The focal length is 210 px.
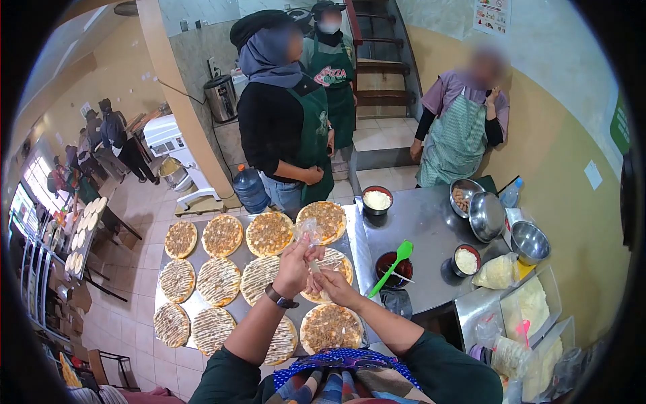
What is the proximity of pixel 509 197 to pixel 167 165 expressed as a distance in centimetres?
275.4

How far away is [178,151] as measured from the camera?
1.378 meters

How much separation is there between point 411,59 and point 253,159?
6.032ft

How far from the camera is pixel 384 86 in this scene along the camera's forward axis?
194.6 centimetres

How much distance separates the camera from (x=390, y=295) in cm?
65.8

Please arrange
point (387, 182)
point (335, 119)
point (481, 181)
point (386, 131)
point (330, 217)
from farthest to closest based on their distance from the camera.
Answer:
point (386, 131)
point (387, 182)
point (335, 119)
point (481, 181)
point (330, 217)

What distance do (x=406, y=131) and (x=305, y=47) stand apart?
3.864ft

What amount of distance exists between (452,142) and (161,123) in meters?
2.015

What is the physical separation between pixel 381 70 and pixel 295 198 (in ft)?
5.745

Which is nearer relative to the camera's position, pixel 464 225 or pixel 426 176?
pixel 464 225

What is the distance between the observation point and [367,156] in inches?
64.72

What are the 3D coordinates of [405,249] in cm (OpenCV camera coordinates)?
(31.0, 18.7, 71.3)

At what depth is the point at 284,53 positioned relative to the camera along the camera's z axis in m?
0.573

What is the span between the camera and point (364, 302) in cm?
40.9

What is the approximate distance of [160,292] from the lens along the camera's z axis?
0.622 meters

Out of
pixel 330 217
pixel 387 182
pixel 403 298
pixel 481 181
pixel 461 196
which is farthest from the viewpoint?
pixel 387 182

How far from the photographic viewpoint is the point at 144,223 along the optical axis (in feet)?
6.020

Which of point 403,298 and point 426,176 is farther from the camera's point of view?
point 426,176

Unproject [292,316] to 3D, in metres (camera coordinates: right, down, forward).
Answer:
(-0.101, 0.400, 0.617)

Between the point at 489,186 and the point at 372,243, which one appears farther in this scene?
the point at 489,186

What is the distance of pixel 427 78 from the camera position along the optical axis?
56.13 inches

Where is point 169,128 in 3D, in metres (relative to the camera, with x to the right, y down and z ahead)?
(-1.192, -0.554, 1.215)

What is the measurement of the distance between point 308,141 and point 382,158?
41.99 inches
